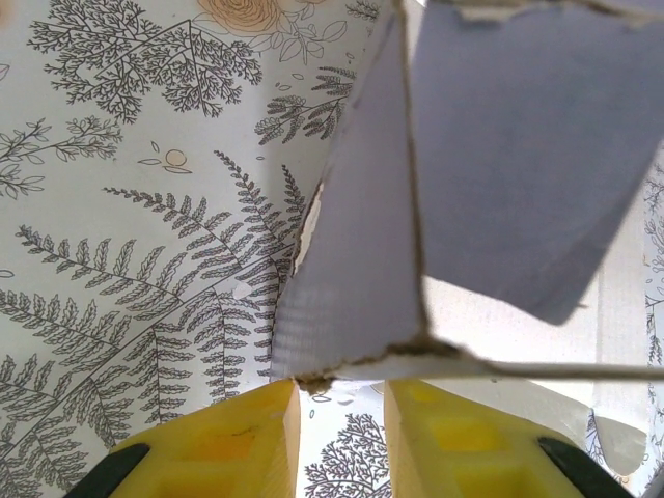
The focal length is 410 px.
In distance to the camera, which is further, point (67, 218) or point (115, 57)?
point (115, 57)

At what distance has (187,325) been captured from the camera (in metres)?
0.143

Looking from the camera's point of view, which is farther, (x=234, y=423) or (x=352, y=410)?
(x=352, y=410)

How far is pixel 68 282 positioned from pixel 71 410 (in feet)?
0.132

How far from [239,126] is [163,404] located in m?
0.112

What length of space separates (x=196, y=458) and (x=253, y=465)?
0.053 ft

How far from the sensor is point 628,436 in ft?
0.682

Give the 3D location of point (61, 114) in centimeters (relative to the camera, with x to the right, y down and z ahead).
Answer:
(-10.0, -4.9, 14.5)

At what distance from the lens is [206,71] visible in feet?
0.567

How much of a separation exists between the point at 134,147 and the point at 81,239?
0.130 feet

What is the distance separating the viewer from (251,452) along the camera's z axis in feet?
0.205

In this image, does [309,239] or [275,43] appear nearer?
[309,239]

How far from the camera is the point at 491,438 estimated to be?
0.226 feet

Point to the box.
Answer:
(353, 270)

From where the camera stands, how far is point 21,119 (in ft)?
0.459

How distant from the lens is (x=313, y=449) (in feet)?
0.483

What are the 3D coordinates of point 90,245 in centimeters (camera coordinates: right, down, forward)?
(-8.4, -0.1, 13.8)

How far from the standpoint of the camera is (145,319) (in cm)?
13.8
